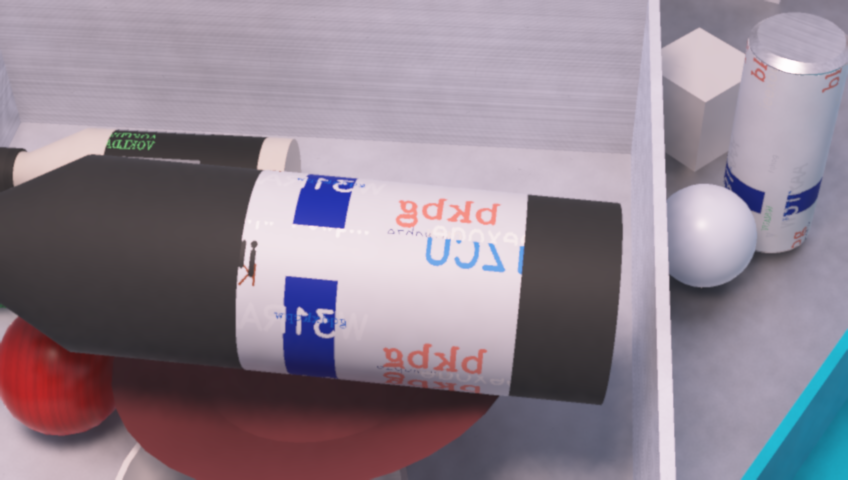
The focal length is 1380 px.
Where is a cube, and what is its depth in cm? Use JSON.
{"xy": [699, 97], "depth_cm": 80.8}
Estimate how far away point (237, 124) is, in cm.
86.6
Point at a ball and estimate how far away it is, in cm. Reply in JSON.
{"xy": [708, 235], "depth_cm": 73.1}
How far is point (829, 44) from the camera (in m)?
0.708
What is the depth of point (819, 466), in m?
0.676
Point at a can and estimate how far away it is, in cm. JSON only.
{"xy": [786, 123], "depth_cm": 71.9}
